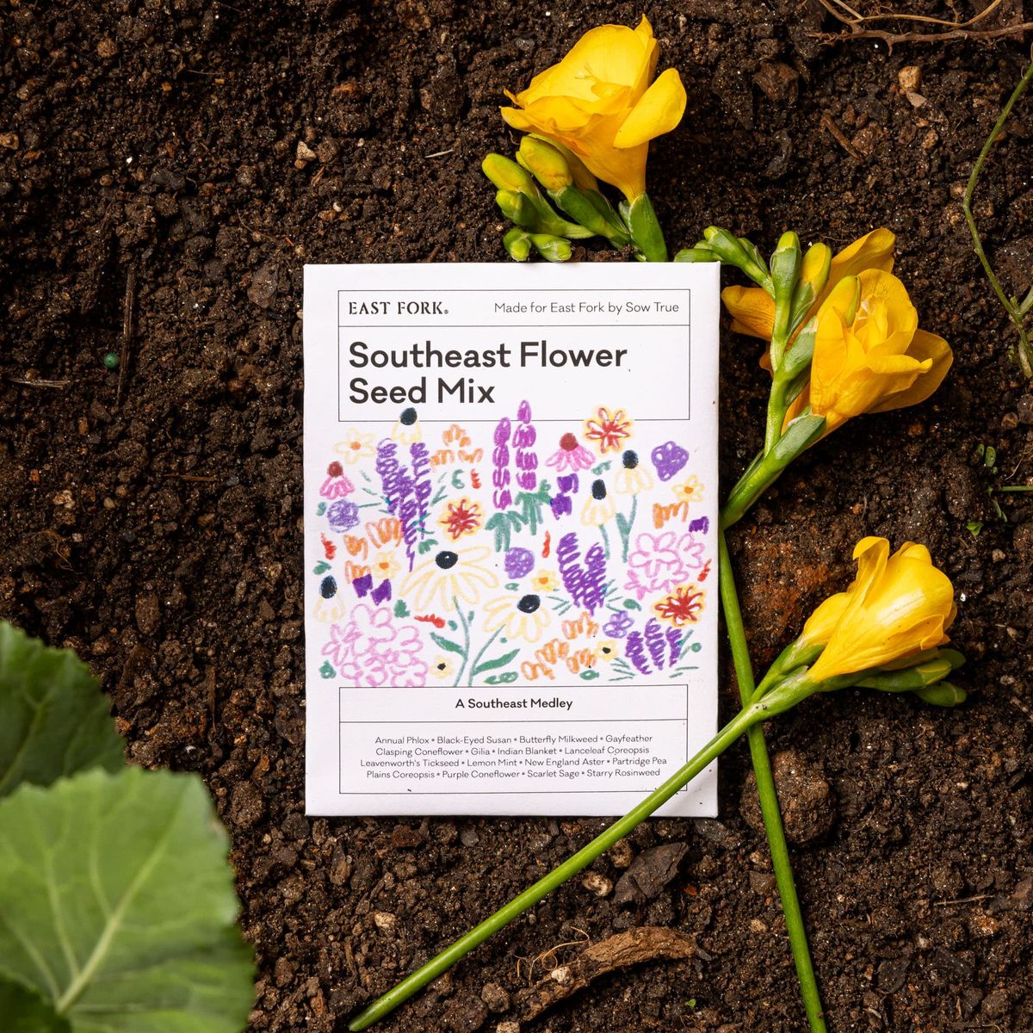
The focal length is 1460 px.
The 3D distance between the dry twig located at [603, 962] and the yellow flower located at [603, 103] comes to 0.183 m.
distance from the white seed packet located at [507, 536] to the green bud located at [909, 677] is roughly 0.091 m
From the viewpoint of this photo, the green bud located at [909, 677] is 0.308 m away.
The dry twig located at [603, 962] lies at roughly 0.316 m from the camera.
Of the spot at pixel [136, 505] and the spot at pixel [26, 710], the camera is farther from the spot at pixel [136, 505].
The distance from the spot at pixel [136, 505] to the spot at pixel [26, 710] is 0.078 m.
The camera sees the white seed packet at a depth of 0.323 m.
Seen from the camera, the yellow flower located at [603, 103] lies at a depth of 0.301 m.
